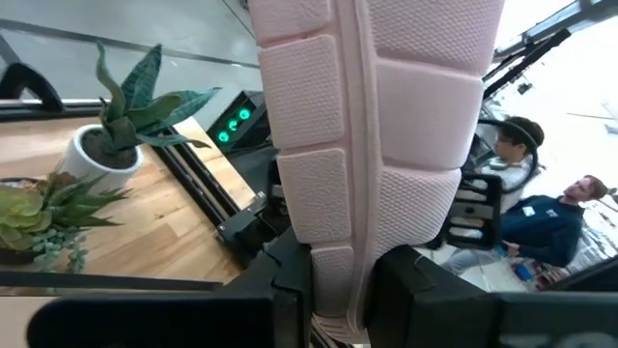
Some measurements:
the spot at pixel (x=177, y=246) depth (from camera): 546 mm
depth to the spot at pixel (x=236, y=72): 3657 mm
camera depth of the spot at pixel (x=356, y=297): 83 mm
